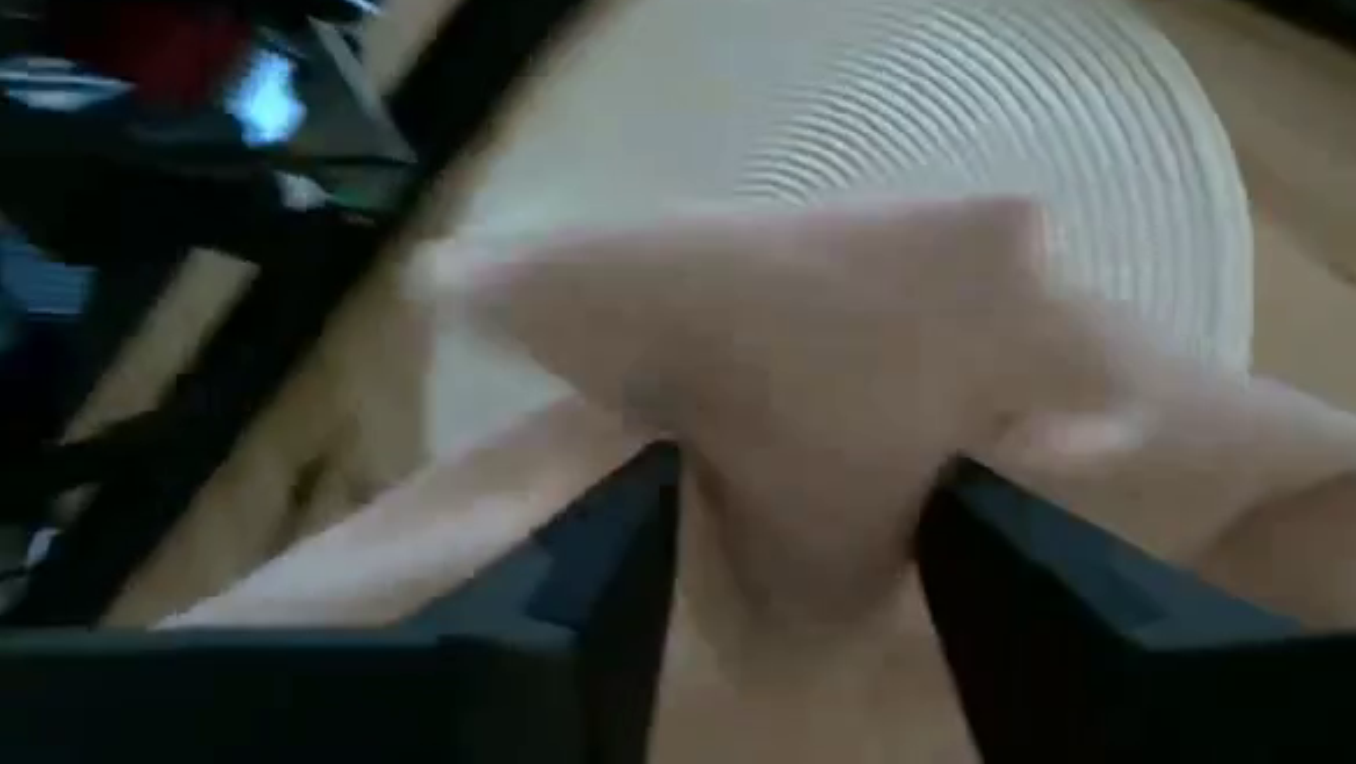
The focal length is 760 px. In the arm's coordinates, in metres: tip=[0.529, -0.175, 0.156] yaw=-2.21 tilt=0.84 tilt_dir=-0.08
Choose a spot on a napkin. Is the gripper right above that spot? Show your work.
Napkin: at (804, 474)
Spot straight below the gripper: (808, 478)
Offset right in the picture: about 0.001 m
Offset up in the picture: about 0.000 m
Picture right, in the arm's axes = (cos(yaw), sin(yaw)) = (cos(-2.21), sin(-2.21)) = (-0.597, -0.803)
Picture up, in the arm's axes = (-sin(yaw), cos(yaw)) = (0.803, -0.597)
Move = offset right * picture right + offset up * picture up = 0.001 * (-0.597, -0.803) + 0.000 * (0.803, -0.597) = (-0.001, -0.001) m
New position = tip + move = (0.529, -0.175) + (-0.001, -0.001) = (0.528, -0.176) m
Distance to move = sqrt((-0.001)^2 + (-0.001)^2) = 0.001 m
Lined up (within 0.02 m)? 0.001 < 0.02, so yes
